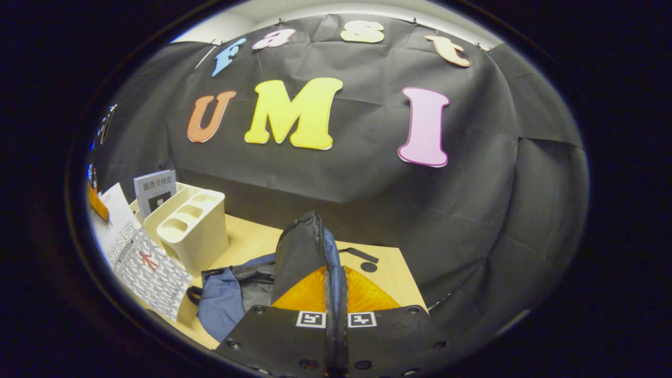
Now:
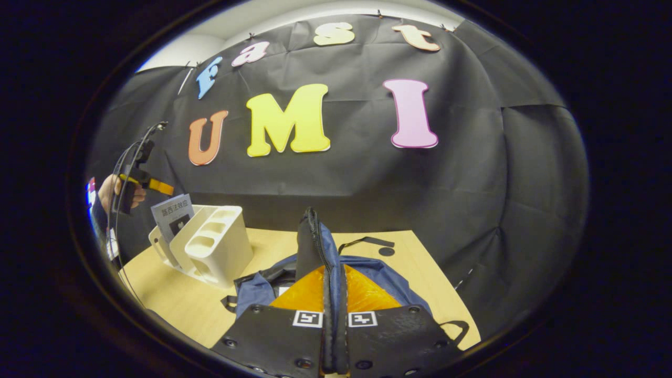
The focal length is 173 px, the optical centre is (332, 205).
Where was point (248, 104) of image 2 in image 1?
[257, 88]
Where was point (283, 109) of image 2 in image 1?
[291, 99]
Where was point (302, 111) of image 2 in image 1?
[310, 103]
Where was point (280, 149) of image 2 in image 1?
[279, 140]
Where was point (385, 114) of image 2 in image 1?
[397, 123]
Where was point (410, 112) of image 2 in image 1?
[424, 125]
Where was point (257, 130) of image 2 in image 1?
[259, 116]
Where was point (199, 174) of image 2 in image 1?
[193, 151]
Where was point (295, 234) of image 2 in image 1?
[279, 232]
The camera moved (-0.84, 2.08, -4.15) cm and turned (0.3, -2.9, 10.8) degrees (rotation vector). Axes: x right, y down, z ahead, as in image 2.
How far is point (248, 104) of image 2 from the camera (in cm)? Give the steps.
Same point in image 1: (257, 88)
Lens distortion: too large to triangulate
Estimated depth ~ 56.3 cm
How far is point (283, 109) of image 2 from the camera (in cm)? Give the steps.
Same point in image 1: (291, 99)
Lens distortion: too large to triangulate
Estimated depth ~ 55.1 cm
